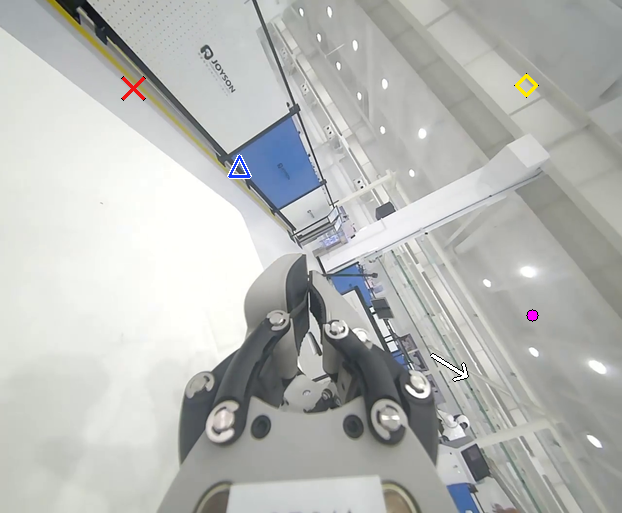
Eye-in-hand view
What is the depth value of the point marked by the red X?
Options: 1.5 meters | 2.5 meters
1.5 meters
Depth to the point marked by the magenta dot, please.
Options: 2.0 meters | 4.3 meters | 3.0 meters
3.0 meters
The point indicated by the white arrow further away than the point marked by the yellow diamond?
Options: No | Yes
Yes
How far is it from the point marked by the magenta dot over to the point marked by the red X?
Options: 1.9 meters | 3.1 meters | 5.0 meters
5.0 meters
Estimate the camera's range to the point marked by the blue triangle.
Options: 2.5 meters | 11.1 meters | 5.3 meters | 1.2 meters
2.5 meters
